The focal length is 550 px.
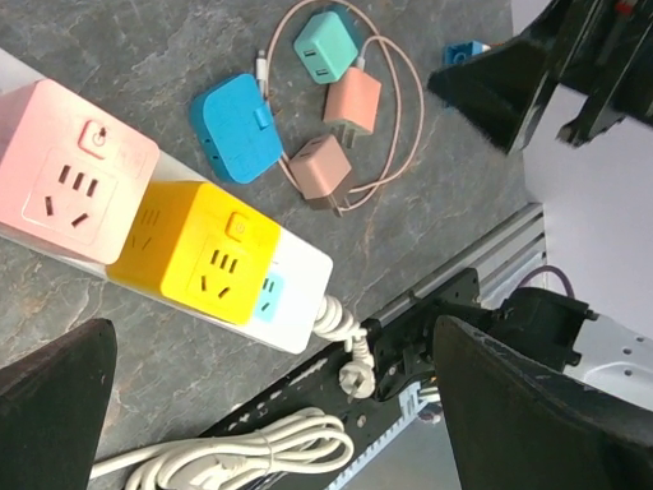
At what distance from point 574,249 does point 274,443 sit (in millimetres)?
546

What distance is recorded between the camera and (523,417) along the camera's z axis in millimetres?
96

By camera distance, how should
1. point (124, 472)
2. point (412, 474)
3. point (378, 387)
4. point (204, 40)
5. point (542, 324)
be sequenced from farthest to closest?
1. point (412, 474)
2. point (378, 387)
3. point (542, 324)
4. point (204, 40)
5. point (124, 472)

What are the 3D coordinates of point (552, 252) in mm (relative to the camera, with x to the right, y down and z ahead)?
(315, 10, 800)

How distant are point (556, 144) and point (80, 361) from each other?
0.73 m

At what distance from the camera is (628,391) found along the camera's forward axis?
1.467 feet

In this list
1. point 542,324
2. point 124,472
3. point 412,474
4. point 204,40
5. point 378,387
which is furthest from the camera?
point 412,474

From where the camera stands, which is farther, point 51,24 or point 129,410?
point 129,410

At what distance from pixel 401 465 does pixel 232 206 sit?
0.41m

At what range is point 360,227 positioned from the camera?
0.50 meters

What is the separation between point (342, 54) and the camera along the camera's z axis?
1.395 feet

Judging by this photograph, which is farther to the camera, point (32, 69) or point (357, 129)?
point (357, 129)

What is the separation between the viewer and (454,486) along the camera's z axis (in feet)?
2.18

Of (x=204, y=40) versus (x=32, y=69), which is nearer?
(x=32, y=69)

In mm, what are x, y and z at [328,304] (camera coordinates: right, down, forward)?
(0, 46, 431)

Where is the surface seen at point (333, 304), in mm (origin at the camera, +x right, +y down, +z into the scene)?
(4, 46, 432)

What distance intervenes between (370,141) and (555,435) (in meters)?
0.43

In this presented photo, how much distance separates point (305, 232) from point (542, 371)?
1.139ft

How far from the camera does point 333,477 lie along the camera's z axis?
48.9 centimetres

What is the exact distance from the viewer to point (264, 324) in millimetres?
377

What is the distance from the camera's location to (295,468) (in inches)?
16.23

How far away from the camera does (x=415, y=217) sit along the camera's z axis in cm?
56.1

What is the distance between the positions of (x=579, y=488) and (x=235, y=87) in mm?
330
